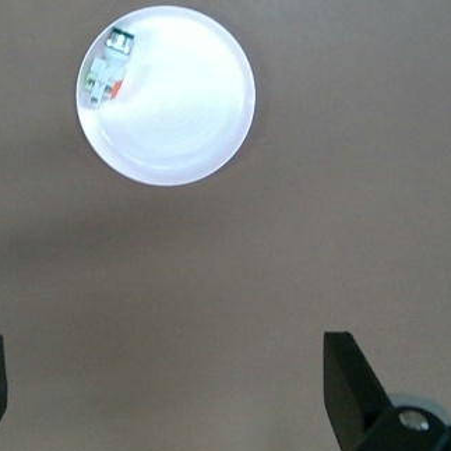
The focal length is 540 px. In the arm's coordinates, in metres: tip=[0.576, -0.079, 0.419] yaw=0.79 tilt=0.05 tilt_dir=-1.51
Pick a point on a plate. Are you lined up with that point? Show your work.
Plate: at (176, 120)
Where the gripper would land: (198, 143)
Gap right in the picture ~ -0.023 m
Gap up in the picture ~ 0.025 m
Picture right, in the arm's axes = (cos(yaw), sin(yaw)) = (cos(0.79), sin(0.79)) = (0.704, 0.710)
Picture up, in the arm's axes = (-sin(yaw), cos(yaw)) = (-0.710, 0.704)
Move = gap right * picture right + gap up * picture up = -0.023 * (0.704, 0.710) + 0.025 * (-0.710, 0.704) = (-0.034, 0.001) m
Goal = tip + move = (0.576, -0.079) + (-0.034, 0.001) = (0.542, -0.078) m
Length of the move = sqrt((-0.034)**2 + 0.001**2) = 0.034 m
Lined up (within 0.02 m)? 0.034 >= 0.02, so no
